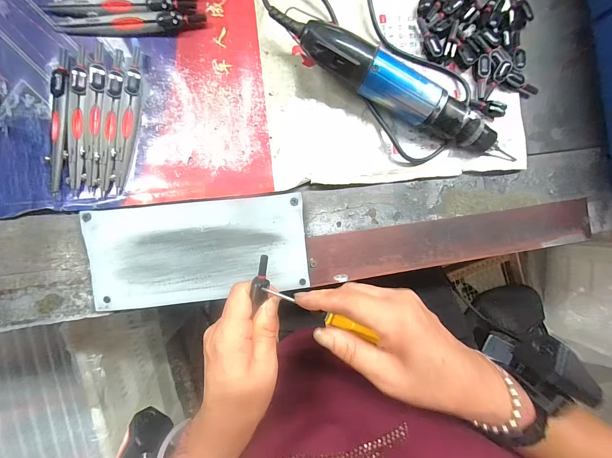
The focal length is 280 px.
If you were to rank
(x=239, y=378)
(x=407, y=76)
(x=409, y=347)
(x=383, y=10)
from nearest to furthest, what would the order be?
(x=409, y=347) → (x=239, y=378) → (x=407, y=76) → (x=383, y=10)

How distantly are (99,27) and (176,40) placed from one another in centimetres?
6.7

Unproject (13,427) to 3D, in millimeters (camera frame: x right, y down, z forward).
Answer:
(-558, 379, 528)

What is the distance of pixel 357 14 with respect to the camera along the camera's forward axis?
0.284 meters

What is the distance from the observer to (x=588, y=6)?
305 mm

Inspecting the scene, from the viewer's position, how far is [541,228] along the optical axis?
309mm

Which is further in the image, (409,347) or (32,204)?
(32,204)

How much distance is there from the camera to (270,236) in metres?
0.269

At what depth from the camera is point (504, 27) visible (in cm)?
29.7

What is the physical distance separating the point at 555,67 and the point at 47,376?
94.1 cm

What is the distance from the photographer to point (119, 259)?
0.832ft

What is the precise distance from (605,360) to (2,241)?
1383 millimetres

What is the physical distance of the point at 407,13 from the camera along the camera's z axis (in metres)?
0.293

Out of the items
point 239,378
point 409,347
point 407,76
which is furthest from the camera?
point 407,76

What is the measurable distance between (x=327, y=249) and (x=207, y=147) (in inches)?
6.09

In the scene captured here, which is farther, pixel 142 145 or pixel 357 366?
pixel 142 145

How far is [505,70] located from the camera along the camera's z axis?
288 millimetres

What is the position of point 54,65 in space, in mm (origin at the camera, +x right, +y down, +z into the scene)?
(-225, -147, 249)

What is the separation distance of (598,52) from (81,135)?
1.752 feet

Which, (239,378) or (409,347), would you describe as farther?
(239,378)

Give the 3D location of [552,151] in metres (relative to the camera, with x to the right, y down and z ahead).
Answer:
(0.273, -0.086, 0.307)

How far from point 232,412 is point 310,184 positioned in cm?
20.2

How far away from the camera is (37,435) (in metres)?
0.539
